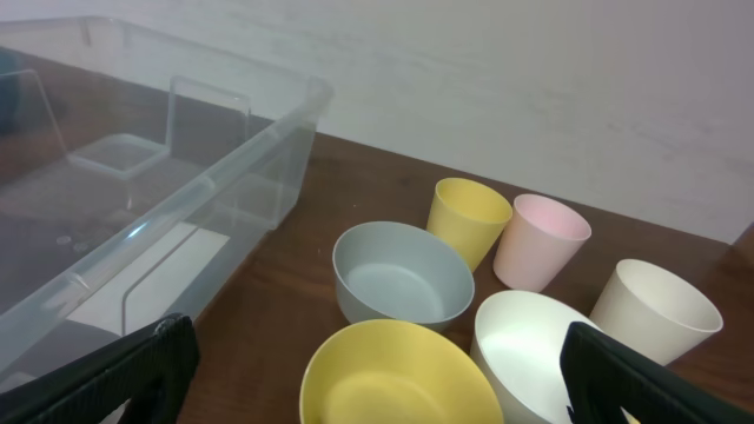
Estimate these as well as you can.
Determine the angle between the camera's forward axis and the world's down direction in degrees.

58

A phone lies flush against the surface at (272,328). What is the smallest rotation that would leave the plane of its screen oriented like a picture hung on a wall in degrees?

90

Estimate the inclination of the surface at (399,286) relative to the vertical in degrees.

86

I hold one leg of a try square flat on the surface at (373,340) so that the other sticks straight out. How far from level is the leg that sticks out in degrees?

15

